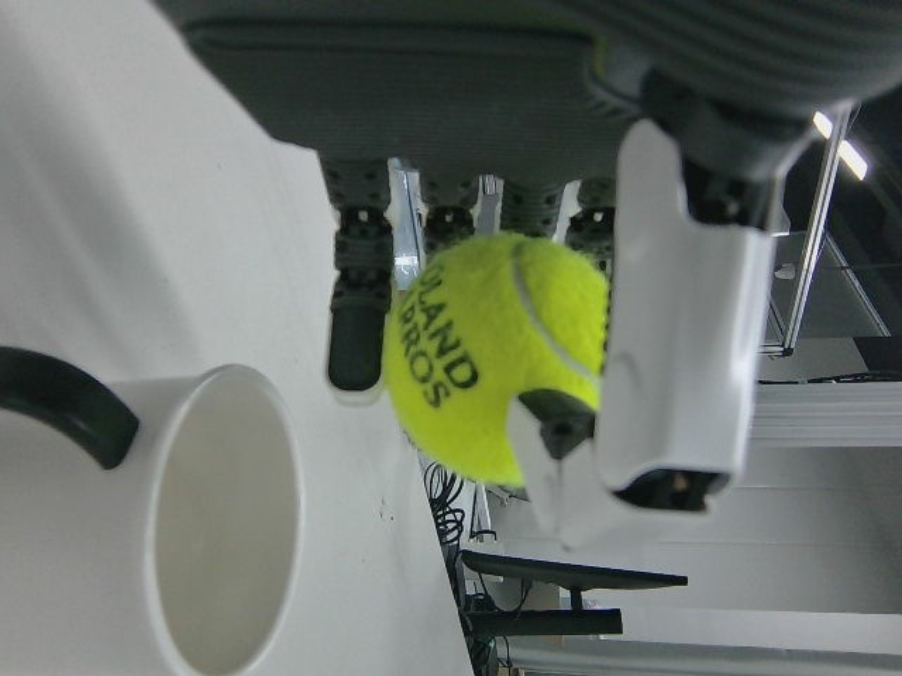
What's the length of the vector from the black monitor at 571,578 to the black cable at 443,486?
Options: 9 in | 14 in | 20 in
9 in

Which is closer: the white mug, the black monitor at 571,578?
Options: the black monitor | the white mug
the white mug

